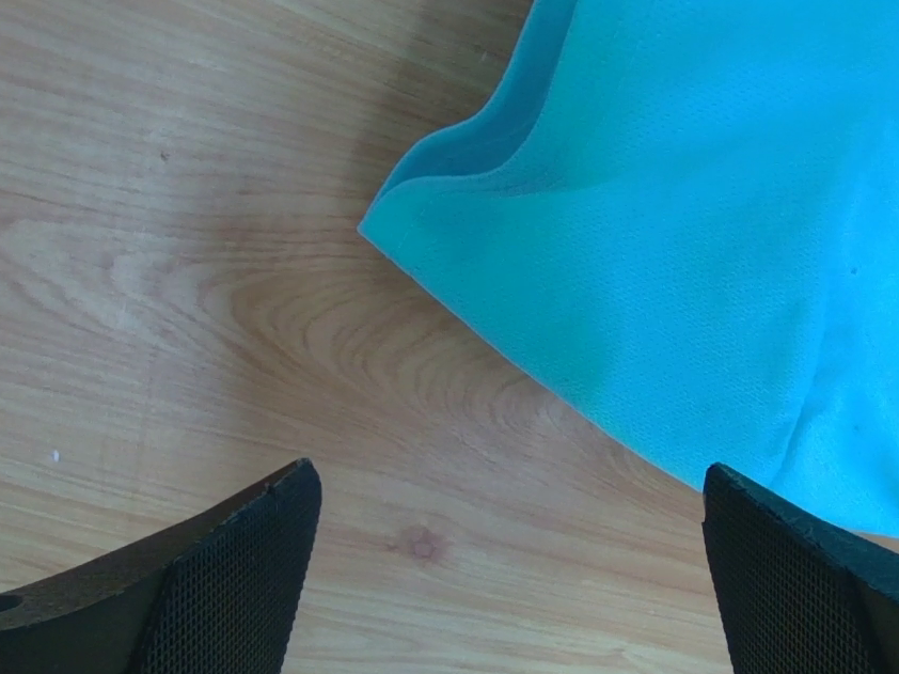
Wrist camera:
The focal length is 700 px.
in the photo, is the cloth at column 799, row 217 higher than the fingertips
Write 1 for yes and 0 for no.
1
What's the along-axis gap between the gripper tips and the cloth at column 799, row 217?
3.0 inches
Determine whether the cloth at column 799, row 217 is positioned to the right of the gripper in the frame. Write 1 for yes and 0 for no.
1
